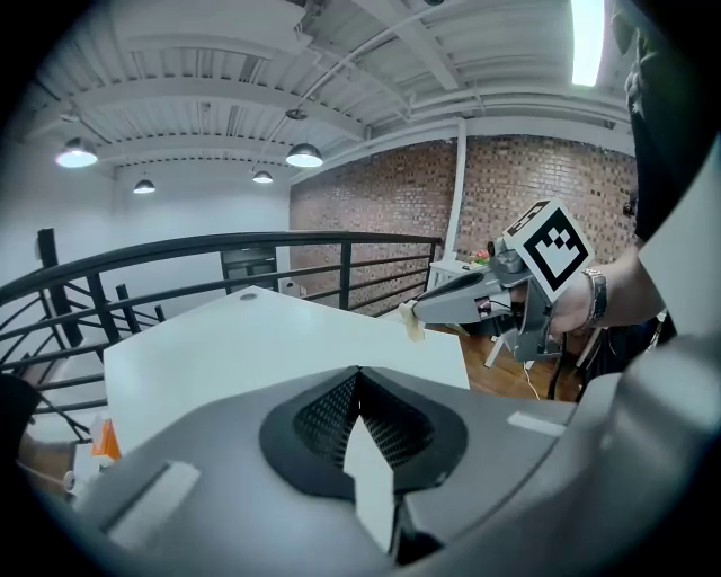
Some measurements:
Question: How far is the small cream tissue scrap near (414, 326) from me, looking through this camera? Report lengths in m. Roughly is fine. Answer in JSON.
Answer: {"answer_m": 0.2}

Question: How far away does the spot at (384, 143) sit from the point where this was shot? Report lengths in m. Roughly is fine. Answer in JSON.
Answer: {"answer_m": 2.4}

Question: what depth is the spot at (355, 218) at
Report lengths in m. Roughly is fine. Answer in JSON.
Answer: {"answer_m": 3.2}

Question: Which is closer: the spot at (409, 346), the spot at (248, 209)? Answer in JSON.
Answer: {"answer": "spot at (409, 346)"}

